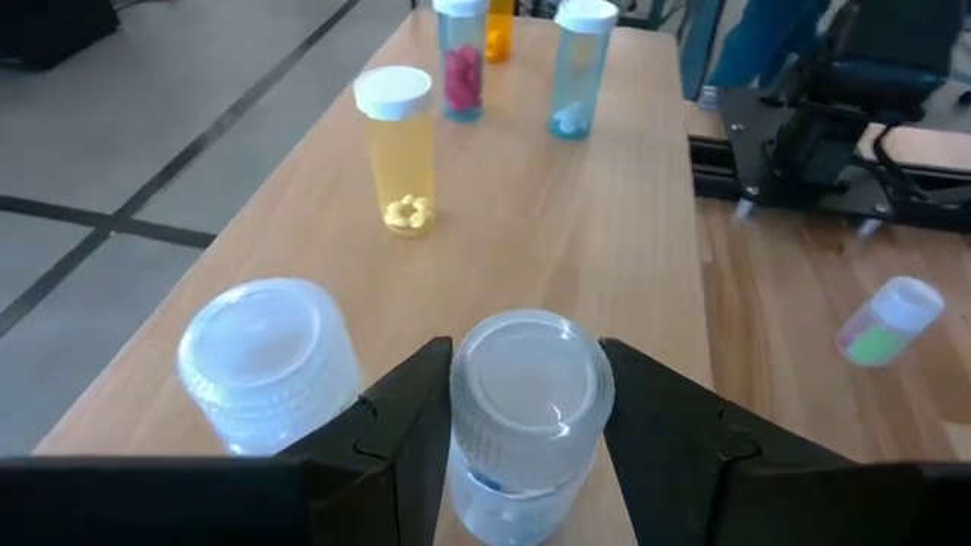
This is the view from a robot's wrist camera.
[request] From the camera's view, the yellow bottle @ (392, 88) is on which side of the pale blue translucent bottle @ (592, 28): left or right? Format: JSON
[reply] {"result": "left"}
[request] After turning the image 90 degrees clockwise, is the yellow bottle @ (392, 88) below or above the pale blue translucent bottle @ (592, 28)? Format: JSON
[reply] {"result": "above"}
